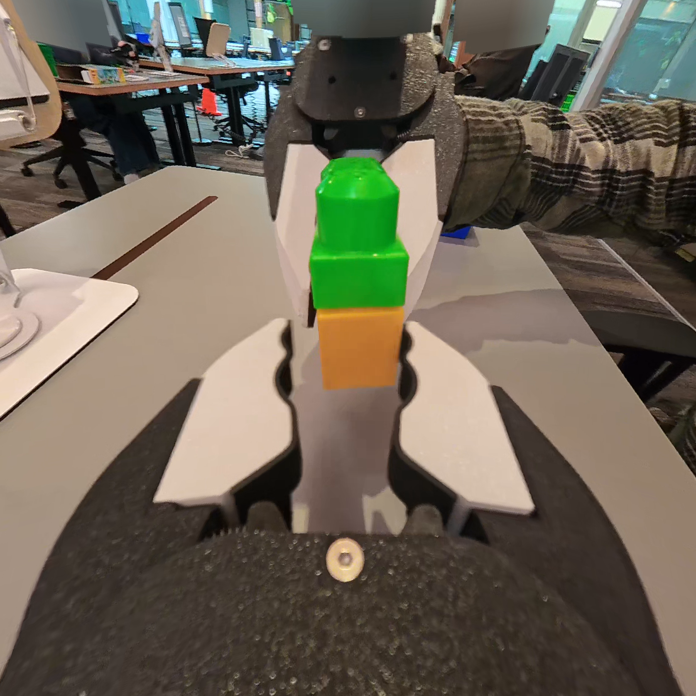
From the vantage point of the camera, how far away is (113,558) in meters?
0.053

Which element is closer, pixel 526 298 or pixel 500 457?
pixel 500 457

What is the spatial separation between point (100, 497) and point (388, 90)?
7.45 inches

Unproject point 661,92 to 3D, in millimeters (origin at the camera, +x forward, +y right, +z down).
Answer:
(2788, 2838, -2307)

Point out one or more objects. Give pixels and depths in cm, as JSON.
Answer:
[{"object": "grey table", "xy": [178, 296], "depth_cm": 35.3}, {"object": "orange block", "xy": [358, 352], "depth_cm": 12.3}]

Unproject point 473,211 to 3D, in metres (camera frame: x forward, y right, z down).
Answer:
(0.266, 0.108, -0.118)

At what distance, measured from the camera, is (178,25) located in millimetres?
2979

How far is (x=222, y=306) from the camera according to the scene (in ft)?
1.137

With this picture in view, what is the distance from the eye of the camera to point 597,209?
0.290 meters

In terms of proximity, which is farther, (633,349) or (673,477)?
(633,349)

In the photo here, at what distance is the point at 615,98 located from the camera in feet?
10.267

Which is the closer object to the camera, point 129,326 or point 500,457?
point 500,457

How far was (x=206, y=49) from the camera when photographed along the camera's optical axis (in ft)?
8.885

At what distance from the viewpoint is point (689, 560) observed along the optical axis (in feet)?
0.654

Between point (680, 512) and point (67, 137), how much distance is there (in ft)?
9.359

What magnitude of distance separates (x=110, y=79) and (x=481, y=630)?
268.8 centimetres

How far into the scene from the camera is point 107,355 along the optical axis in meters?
0.282

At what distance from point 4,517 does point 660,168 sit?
0.542 m
